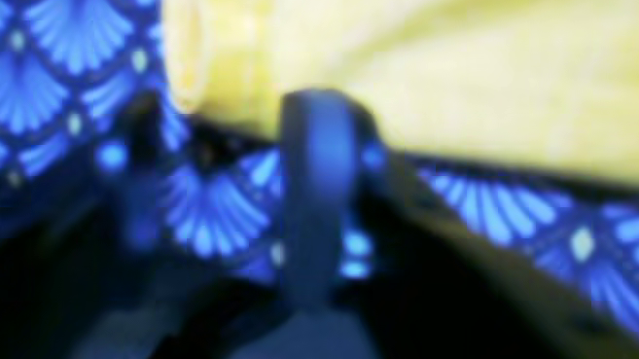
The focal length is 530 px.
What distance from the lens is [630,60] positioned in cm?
10.2

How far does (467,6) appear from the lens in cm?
10.5

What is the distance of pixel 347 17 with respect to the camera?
110mm

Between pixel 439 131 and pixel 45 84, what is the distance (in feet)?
0.335

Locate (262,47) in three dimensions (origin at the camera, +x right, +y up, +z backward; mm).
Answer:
(-13, 28, -112)

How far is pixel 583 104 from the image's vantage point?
0.103m

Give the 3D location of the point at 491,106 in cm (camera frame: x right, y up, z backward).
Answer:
(3.1, 1.4, -10.6)

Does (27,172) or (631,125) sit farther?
(27,172)

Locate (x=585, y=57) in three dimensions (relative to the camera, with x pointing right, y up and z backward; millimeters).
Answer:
(47, 22, -103)

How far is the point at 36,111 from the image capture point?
0.135 metres

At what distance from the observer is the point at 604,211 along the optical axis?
0.361 ft

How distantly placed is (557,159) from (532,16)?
1.05 inches

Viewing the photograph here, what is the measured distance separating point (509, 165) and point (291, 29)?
0.051 metres

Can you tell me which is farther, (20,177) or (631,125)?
(20,177)

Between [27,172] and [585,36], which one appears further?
[27,172]

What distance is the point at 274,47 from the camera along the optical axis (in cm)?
11.3

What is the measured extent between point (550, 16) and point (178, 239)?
0.095 m

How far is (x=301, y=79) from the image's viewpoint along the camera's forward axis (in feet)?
0.367

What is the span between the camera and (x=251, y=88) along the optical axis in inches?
4.44

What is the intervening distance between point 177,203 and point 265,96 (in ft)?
0.129
